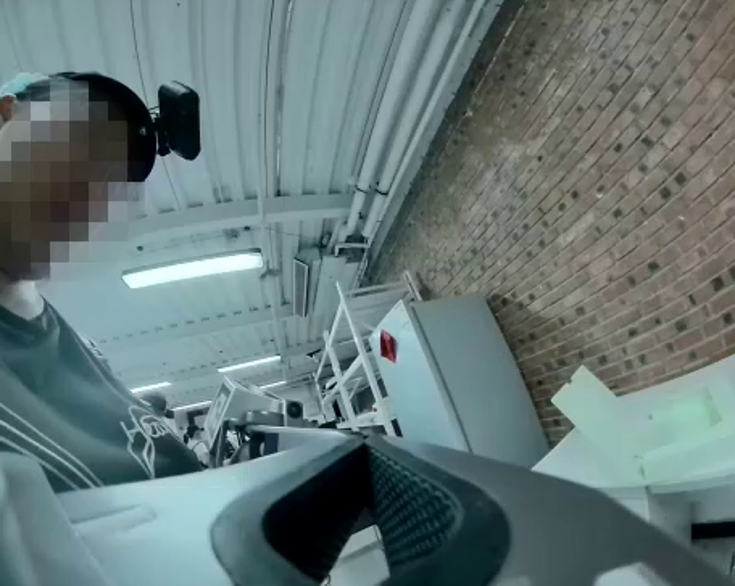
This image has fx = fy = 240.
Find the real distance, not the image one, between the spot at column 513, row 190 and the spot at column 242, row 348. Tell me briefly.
About 172.3 inches.
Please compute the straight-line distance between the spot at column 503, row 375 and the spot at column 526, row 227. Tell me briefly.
Roughly 29.5 inches.
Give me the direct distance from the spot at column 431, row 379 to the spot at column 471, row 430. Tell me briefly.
I'd say 11.2 inches.
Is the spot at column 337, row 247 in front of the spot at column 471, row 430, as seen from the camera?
no
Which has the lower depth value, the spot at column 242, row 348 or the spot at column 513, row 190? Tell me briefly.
Looks like the spot at column 513, row 190.
